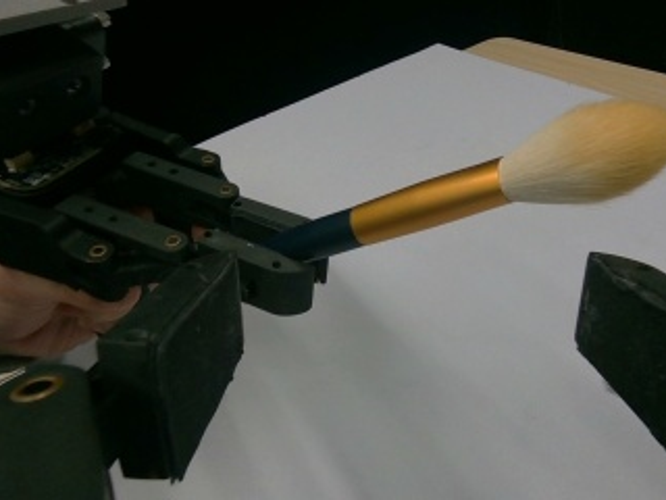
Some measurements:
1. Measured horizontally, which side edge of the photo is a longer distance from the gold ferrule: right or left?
left
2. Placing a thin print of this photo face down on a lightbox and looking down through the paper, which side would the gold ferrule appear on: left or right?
left
